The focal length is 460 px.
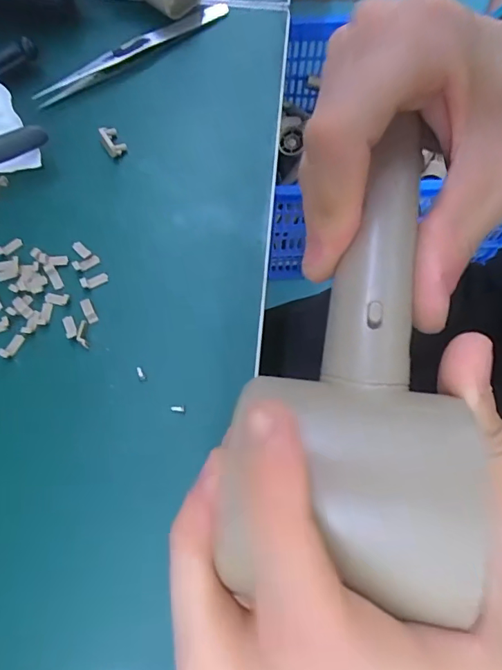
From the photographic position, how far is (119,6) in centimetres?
28.8

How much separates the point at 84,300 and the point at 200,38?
0.177 m

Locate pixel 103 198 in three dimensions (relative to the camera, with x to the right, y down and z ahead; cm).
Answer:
(-7.5, -7.0, 23.7)

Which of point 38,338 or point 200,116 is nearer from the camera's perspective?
point 38,338

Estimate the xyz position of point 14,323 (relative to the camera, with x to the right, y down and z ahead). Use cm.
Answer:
(-10.7, -0.5, 21.0)

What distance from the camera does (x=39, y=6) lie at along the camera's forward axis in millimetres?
264

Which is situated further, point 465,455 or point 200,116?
point 200,116

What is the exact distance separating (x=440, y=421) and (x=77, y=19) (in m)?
0.308

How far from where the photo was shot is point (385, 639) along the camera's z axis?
0.091 m

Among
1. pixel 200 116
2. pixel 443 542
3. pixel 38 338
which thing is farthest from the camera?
pixel 200 116

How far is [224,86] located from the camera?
0.272 meters

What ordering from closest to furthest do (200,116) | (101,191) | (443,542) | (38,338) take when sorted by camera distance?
(443,542)
(38,338)
(101,191)
(200,116)

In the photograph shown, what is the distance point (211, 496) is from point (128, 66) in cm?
25.1

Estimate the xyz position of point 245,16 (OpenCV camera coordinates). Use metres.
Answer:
(-0.003, -0.195, 0.285)

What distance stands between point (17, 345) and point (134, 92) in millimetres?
156

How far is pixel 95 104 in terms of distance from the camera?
0.254m

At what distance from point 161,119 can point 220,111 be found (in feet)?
0.112

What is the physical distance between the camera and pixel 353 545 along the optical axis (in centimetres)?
10.2

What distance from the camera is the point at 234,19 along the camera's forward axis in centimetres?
28.3

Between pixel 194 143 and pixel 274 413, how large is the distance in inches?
7.92

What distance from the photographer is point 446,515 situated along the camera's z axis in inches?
4.10

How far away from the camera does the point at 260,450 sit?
0.092m
